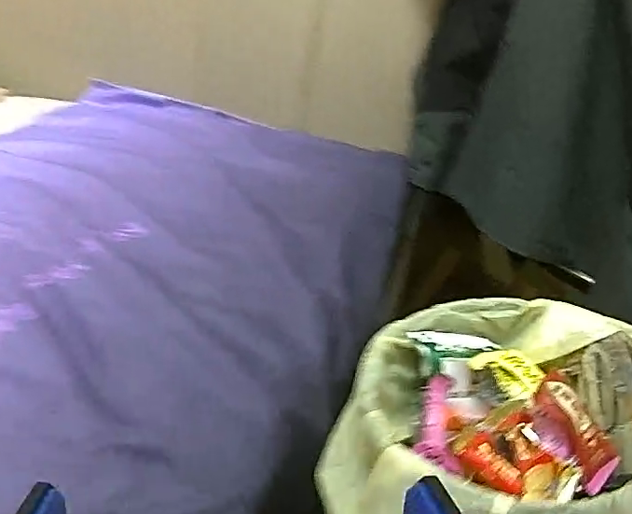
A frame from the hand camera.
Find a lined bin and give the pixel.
(368, 444)

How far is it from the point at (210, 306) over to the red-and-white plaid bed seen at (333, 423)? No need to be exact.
No red-and-white plaid bed in view, so I can't say.

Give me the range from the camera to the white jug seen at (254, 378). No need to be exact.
No white jug in view, so I can't say.

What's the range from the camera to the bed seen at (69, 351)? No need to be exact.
363 millimetres

